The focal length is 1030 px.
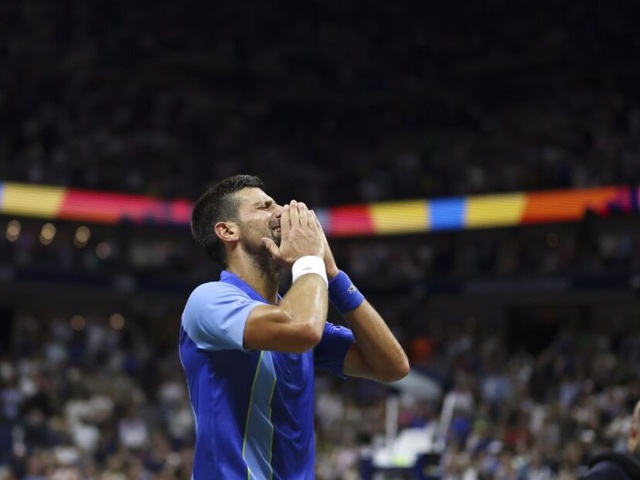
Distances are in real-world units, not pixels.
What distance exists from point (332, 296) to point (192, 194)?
94.7 ft

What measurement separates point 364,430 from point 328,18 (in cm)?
2134

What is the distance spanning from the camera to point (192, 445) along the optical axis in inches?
926

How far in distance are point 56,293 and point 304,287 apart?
29923mm

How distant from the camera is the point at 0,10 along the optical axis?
35.2 meters

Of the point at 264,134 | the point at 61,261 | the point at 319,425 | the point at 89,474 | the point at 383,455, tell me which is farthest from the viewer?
the point at 264,134

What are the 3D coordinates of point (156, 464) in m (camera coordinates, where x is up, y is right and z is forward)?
(-4.68, -3.41, 21.48)

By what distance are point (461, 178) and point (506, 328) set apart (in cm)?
474

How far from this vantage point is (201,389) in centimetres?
372

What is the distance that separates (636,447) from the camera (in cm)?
548

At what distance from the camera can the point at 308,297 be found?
354 centimetres

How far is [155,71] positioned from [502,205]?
14496 millimetres

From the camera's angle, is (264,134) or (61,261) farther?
(264,134)

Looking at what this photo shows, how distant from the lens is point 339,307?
12.7 ft

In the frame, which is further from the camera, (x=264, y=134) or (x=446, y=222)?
(x=264, y=134)

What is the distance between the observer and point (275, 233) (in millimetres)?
3845

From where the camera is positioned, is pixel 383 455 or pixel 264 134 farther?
pixel 264 134

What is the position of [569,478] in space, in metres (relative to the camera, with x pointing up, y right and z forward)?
(-3.67, 3.85, 16.05)

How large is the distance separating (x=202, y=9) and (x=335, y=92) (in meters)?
6.03

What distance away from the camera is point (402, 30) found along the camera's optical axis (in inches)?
1546

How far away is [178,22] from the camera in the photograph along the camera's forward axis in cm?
3860

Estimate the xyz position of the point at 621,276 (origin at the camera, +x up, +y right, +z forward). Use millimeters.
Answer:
(-944, 7819, 27051)

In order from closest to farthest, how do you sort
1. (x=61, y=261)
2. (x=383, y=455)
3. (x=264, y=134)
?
(x=383, y=455) → (x=61, y=261) → (x=264, y=134)
